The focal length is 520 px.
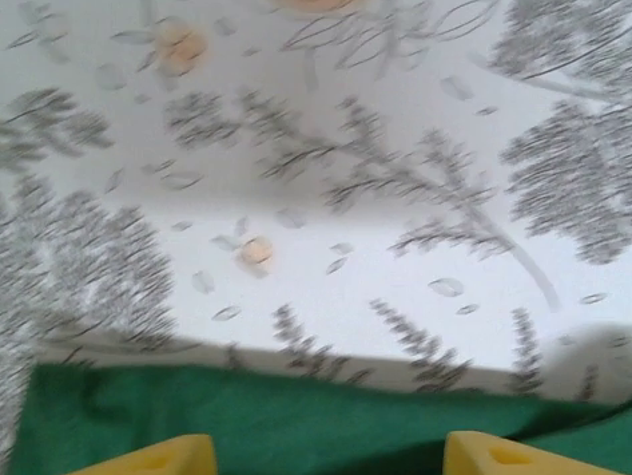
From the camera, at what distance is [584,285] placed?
0.154m

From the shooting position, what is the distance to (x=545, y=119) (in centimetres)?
15.5

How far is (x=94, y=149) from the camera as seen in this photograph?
16.5cm

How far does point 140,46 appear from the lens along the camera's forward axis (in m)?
0.164

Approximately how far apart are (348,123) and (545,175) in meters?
0.061

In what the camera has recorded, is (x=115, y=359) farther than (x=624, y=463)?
Yes

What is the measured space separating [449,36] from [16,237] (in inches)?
5.84

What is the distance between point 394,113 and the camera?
0.520 feet

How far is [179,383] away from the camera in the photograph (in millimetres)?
156

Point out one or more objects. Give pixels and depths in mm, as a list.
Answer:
- green cloth (329, 452): 152 mm

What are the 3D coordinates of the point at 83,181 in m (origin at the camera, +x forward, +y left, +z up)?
(0.165, 0.073, 0.018)

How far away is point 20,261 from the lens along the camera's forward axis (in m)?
0.166

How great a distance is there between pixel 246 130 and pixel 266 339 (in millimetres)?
64

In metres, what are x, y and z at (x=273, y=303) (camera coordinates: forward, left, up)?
(0.160, 0.013, -0.020)

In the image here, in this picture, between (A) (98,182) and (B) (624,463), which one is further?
(A) (98,182)

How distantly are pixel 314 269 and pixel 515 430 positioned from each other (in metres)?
0.074

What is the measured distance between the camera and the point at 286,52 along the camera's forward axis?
16.1cm
